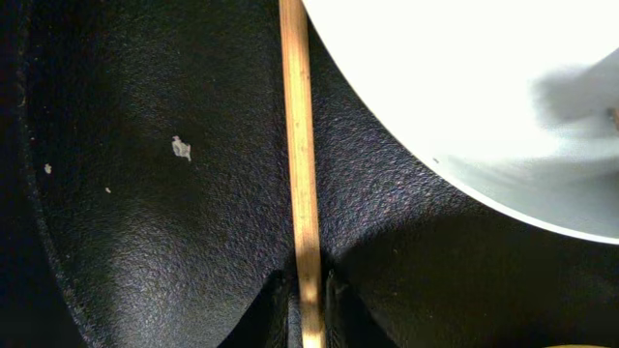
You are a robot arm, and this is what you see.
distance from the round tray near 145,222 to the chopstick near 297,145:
5.3 centimeters.
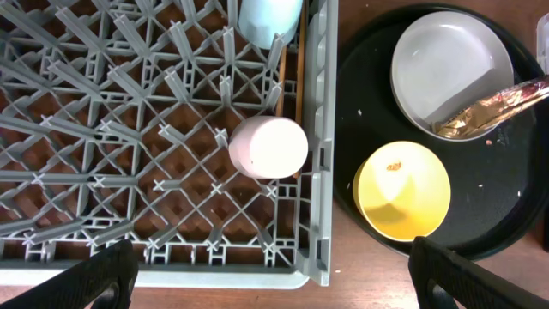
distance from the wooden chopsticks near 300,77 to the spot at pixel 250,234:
20.9 centimeters.
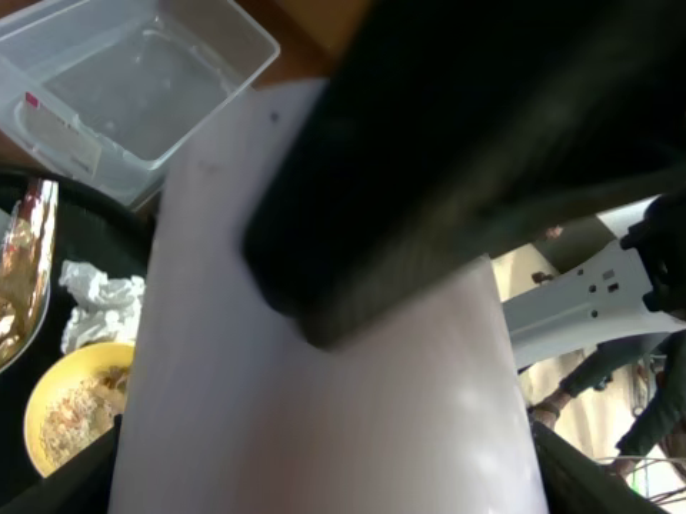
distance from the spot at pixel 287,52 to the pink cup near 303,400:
86.9 centimeters.
